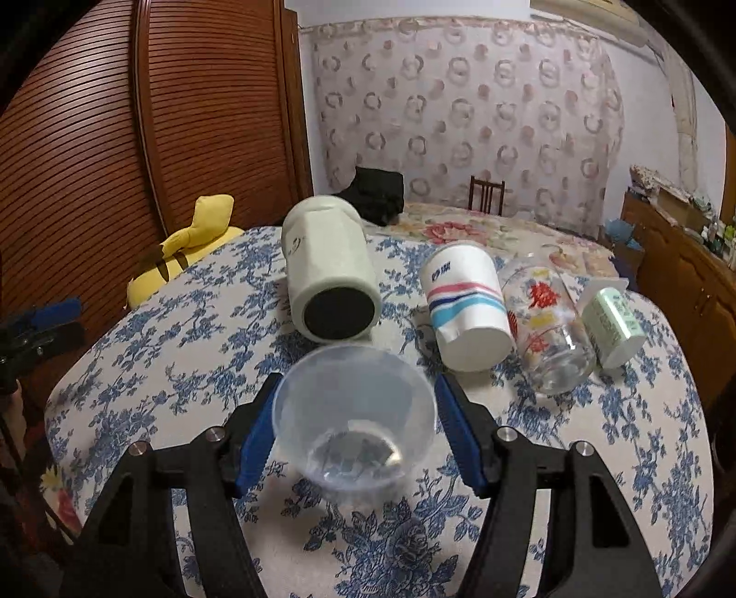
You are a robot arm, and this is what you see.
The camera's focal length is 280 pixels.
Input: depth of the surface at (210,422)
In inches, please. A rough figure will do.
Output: 7 inches.
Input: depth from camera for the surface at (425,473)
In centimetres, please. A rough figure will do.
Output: 14 centimetres.
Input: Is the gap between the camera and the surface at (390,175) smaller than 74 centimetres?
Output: No.
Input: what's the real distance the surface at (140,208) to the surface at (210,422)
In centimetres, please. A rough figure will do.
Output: 83 centimetres.
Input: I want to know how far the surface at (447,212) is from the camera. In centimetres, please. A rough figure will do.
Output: 126 centimetres.
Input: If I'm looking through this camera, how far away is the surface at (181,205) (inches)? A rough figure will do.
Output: 30 inches.
